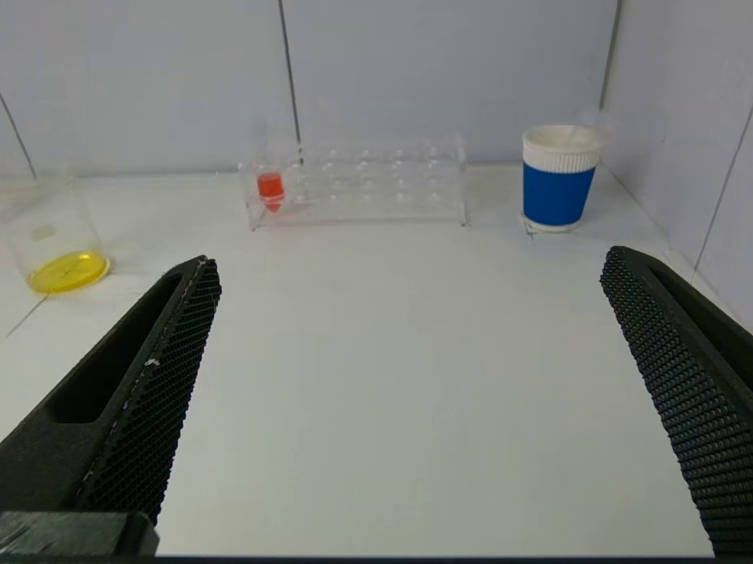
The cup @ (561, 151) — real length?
4.2 in
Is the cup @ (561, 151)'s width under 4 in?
yes
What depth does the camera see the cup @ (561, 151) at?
18.3 in
